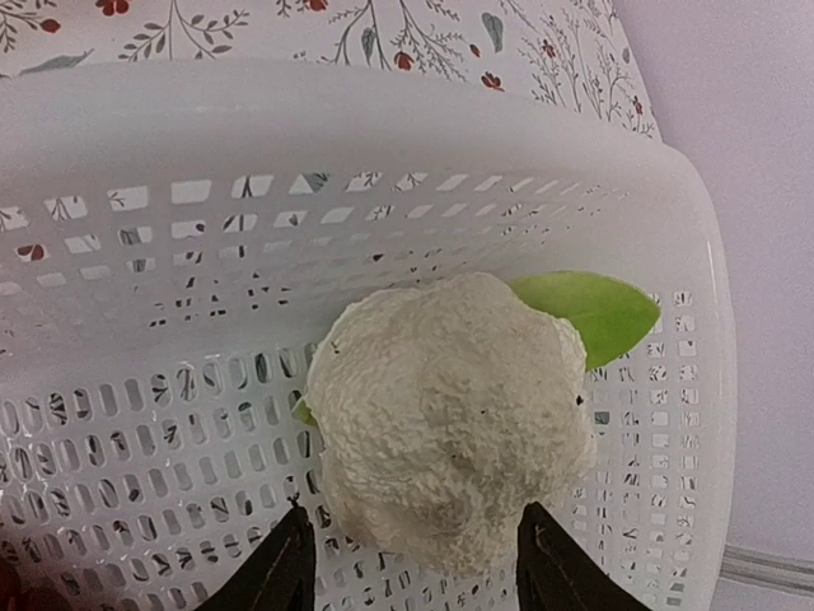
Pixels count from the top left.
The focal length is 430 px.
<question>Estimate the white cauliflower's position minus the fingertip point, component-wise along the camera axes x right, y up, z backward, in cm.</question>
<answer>(0.8, 3.0, -1.7)</answer>
